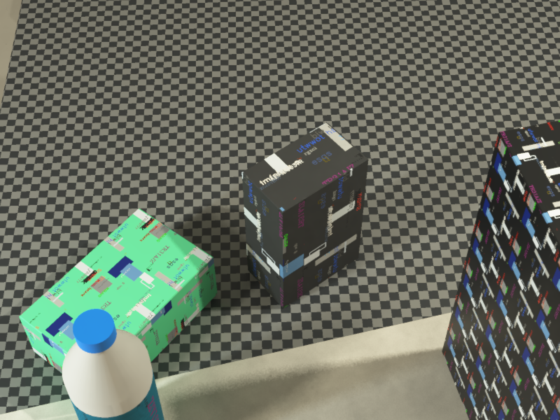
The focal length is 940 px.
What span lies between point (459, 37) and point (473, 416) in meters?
0.52

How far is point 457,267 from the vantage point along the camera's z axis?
0.95 m

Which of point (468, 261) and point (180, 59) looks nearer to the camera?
point (468, 261)

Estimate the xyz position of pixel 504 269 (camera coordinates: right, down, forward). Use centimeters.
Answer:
(16.4, 4.4, 68.6)

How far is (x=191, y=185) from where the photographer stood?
3.340ft

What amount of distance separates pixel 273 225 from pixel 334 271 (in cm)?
13.4

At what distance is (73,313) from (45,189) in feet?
0.73

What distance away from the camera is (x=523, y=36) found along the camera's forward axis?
1161mm

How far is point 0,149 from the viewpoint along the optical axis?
1.05 metres

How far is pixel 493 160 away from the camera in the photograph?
0.67 metres

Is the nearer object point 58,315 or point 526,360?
point 526,360

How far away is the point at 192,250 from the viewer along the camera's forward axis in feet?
2.90

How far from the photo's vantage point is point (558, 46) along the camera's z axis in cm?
114.9

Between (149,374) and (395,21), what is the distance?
0.63m

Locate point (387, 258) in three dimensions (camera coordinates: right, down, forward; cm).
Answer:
(11.0, 5.0, 95.6)

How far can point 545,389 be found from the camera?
2.143 ft

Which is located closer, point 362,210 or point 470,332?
point 470,332
